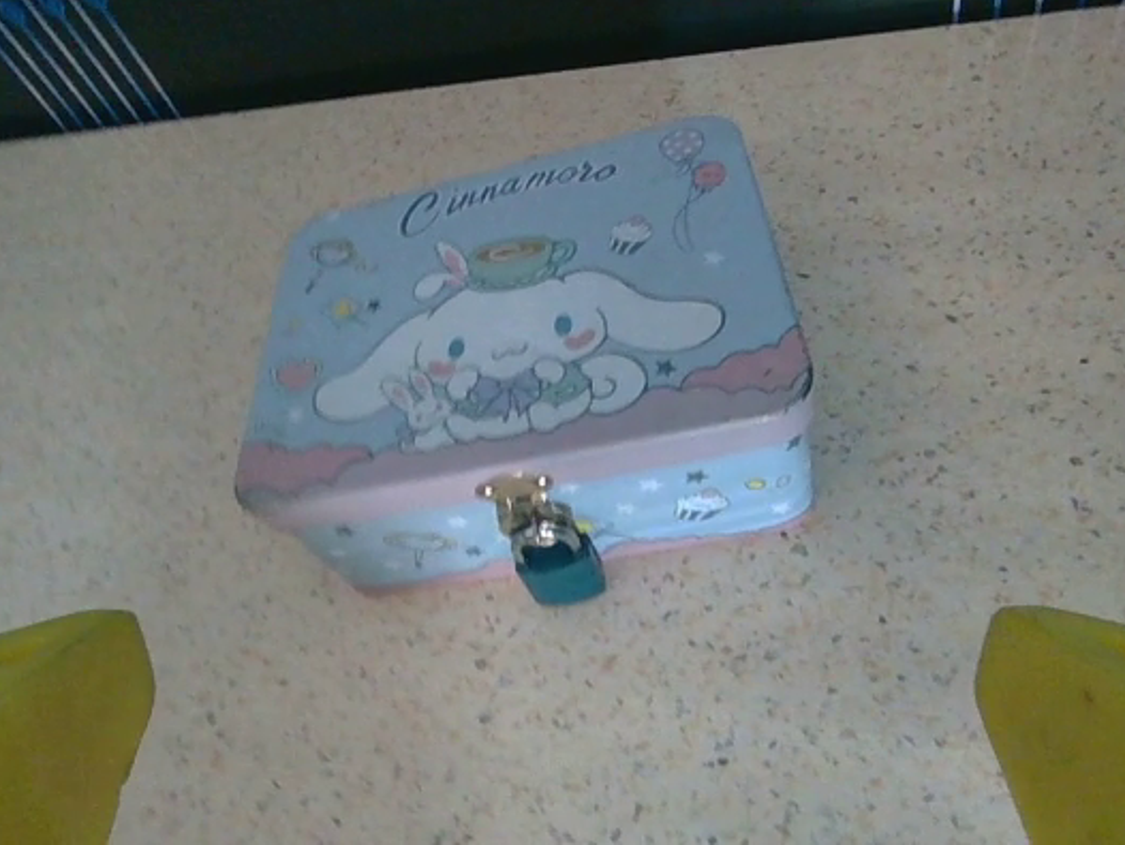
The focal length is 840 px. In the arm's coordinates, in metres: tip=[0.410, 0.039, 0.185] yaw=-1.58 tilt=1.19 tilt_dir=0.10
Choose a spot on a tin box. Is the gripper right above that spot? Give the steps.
Tin box: pixel (525, 354)
Spot straight below the gripper: below the picture
Error right in the picture ≈ -0.037 m
Error up in the picture ≈ 0.128 m
Picture right, in the arm's axes = (cos(yaw), sin(yaw)) = (cos(-1.58), sin(-1.58)) = (-0.009, -1.000)
Picture up, in the arm's axes = (-sin(yaw), cos(yaw)) = (1.000, -0.009)
Move = error right * picture right + error up * picture up = -0.037 * (-0.009, -1.000) + 0.128 * (1.000, -0.009) = (0.128, 0.036) m
Target = tip + move = (0.410, 0.039) + (0.128, 0.036) = (0.538, 0.075) m
Distance to move = sqrt(0.128^2 + 0.036^2) = 0.133 m
Lined up (within 0.02 m)? 0.133 >= 0.02, so no
